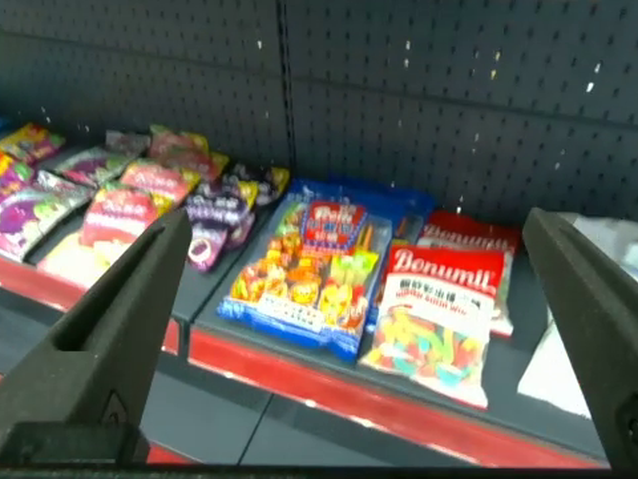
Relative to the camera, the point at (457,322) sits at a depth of 18 inches.
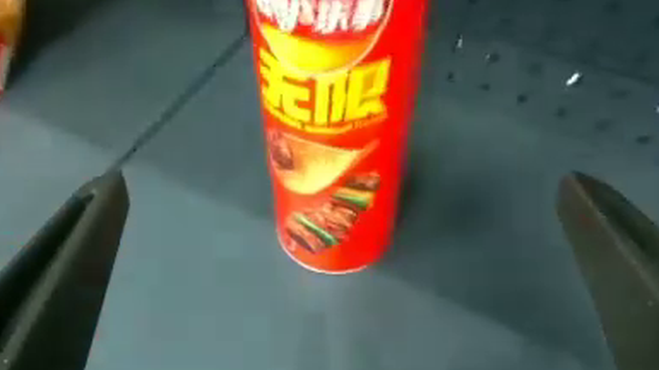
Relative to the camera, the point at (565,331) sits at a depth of 11 inches.
